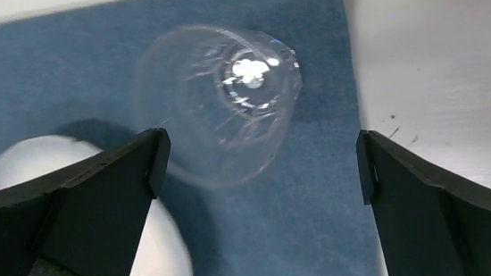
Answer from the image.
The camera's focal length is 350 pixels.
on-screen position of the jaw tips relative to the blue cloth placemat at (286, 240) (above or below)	above
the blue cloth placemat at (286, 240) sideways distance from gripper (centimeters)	right by 1.5
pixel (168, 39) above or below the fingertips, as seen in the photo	above
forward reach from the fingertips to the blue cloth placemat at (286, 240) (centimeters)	0.8
